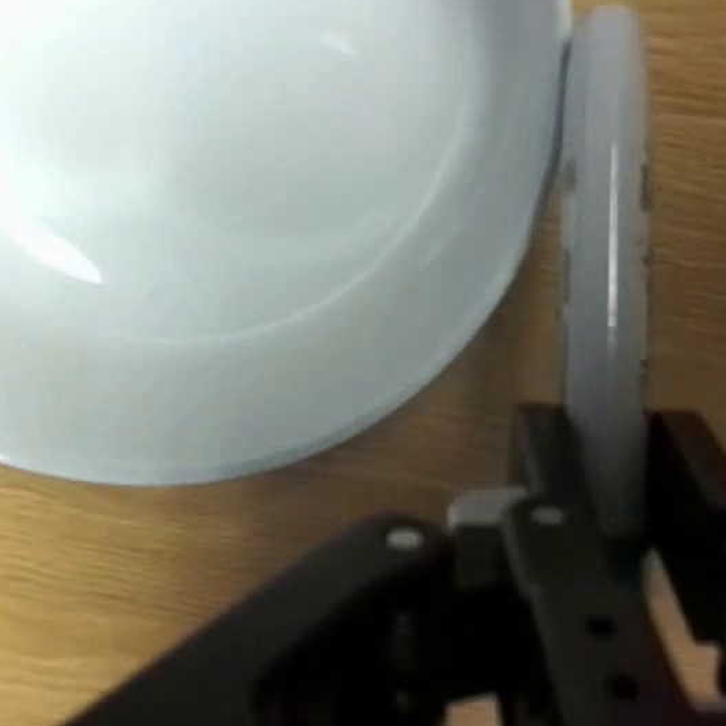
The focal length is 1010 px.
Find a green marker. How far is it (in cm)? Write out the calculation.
Position in the image: (607, 230)
Endpoints: (602, 9), (607, 535)
Size in pixels = √((607 − 602)² + (535 − 9)²) = 526 px
Actual size ≈ 8.9 cm
Distance from the camera = focal length × actual size ÷ size in pixels = 1010 × 8.9 ÷ 526 = 17.1 cm
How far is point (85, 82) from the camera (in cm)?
24.4
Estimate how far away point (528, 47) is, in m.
0.201
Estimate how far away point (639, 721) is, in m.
0.088
